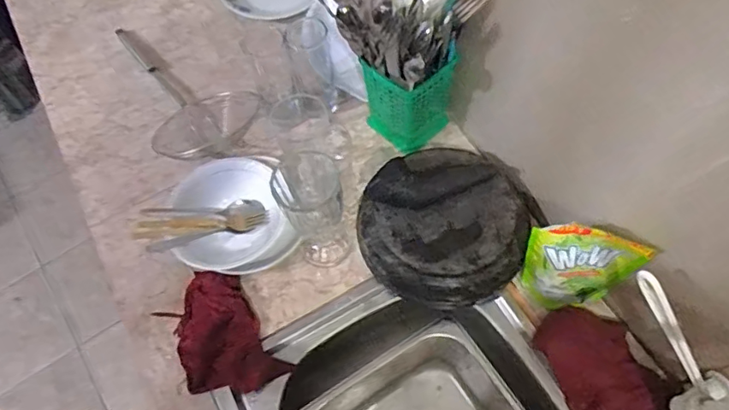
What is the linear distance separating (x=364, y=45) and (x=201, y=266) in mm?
363

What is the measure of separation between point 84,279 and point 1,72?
0.81m

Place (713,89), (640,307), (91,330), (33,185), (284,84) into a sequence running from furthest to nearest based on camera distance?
(33,185), (91,330), (284,84), (640,307), (713,89)

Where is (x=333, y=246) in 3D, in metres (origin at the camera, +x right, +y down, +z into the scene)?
(-0.044, 0.059, 0.771)

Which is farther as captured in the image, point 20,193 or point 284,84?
point 20,193

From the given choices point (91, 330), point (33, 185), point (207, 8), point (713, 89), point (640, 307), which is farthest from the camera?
point (33, 185)

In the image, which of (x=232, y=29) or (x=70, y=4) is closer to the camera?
(x=232, y=29)

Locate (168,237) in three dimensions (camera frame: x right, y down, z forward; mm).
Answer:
(-265, 43, 735)

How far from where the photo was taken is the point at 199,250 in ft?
2.42

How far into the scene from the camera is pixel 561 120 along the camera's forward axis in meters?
0.69

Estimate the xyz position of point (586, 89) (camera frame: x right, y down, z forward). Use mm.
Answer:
(264, -138, 644)

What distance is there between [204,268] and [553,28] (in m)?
0.53

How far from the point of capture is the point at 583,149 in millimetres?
678

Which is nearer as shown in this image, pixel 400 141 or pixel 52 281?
pixel 400 141

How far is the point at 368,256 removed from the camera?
73.6cm

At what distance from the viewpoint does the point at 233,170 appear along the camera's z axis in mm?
785

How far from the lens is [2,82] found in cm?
186.2

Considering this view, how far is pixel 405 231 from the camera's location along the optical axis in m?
0.72

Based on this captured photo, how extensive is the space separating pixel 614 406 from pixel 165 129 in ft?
2.47

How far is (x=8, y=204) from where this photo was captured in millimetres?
1842

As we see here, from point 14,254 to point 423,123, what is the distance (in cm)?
152.5

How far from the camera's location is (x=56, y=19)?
106.2cm

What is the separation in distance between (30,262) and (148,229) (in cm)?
124.1
